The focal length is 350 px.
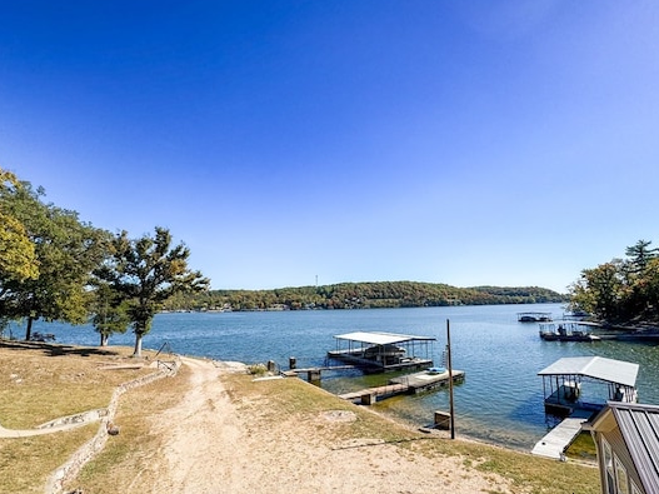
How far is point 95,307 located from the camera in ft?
114

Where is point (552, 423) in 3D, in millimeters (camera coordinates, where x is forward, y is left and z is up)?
(18357, -12522, -9936)

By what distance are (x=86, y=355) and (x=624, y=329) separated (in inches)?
3031

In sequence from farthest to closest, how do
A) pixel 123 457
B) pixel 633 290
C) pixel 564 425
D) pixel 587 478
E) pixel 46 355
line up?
1. pixel 633 290
2. pixel 46 355
3. pixel 564 425
4. pixel 123 457
5. pixel 587 478

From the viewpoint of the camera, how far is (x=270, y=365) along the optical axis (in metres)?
29.7

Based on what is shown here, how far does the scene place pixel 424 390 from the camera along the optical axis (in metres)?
27.2

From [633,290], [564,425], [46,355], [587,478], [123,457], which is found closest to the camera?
[587,478]

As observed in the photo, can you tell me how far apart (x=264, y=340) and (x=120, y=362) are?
111 ft

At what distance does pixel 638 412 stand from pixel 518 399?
69.5ft

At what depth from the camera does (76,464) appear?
11244 mm

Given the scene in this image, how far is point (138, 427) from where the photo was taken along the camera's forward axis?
15333 mm

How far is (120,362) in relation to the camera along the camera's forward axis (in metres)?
26.9

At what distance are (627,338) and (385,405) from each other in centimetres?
4637

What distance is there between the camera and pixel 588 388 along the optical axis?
971 inches

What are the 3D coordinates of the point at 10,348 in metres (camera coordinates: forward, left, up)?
(25.78, 22.09, -7.21)

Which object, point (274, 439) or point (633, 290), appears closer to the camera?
point (274, 439)

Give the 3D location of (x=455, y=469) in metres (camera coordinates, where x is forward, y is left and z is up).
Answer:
(11.00, -4.22, -7.41)

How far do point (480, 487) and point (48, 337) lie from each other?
189 feet

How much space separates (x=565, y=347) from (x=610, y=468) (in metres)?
48.8

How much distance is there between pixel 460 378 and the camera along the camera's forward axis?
30278 millimetres

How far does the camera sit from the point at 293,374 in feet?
104

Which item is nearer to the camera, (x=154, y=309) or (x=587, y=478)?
(x=587, y=478)

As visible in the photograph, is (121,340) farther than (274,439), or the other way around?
(121,340)
